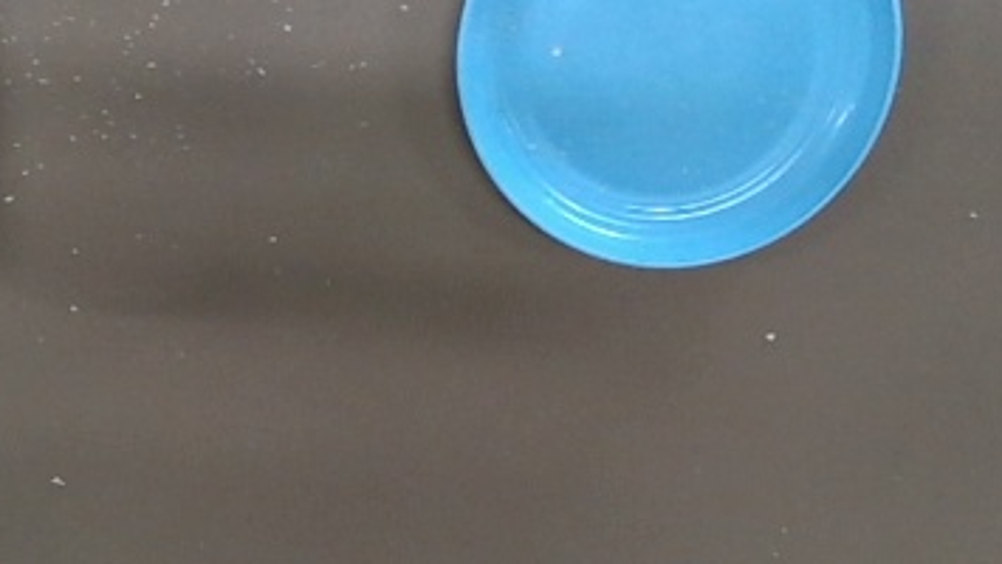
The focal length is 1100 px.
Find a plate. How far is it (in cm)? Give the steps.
Location: (681, 26)
Endpoints: (458, 49), (901, 49)
Size in pixels = 901 − 458 = 443 px
True size ≈ 19.8 cm
Distance = focal length × true size ÷ size in pixels = 1100 × 19.8 ÷ 443 = 49.2 cm
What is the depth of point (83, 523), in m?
0.591
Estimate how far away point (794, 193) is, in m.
0.513
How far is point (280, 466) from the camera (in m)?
0.579
